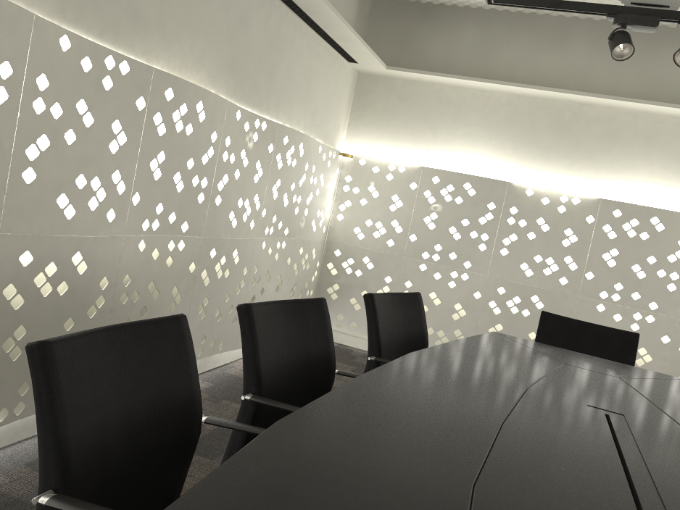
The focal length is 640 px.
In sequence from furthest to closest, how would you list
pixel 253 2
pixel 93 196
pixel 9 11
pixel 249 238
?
1. pixel 249 238
2. pixel 253 2
3. pixel 93 196
4. pixel 9 11

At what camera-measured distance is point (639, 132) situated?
13.8 feet

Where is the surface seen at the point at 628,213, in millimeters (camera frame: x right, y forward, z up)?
(1839, 4099, 266)

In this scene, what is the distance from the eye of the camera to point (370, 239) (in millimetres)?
4622

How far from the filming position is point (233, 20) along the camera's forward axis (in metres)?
2.99

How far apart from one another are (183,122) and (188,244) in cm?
58

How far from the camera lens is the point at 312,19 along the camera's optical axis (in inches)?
142

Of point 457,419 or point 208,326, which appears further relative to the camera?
point 208,326

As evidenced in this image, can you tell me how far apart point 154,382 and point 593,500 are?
2.65ft

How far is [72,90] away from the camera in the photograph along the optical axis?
6.79 ft

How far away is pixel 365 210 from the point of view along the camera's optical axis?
4.65 metres

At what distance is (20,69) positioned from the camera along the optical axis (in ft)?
6.07

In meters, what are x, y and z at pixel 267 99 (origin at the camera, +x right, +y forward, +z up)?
(-0.39, 3.50, 0.85)

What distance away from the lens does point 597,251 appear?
417 centimetres

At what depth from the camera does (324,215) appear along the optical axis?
4568 mm

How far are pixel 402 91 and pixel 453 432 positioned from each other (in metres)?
3.77

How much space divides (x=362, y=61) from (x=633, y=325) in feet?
8.30

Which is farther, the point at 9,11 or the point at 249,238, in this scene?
the point at 249,238

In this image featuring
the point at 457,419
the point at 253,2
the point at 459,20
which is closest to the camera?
the point at 457,419

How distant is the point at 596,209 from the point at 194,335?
2670mm

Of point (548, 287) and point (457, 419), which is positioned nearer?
point (457, 419)

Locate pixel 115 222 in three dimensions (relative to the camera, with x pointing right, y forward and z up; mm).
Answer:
(-838, 2396, 123)

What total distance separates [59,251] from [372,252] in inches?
108
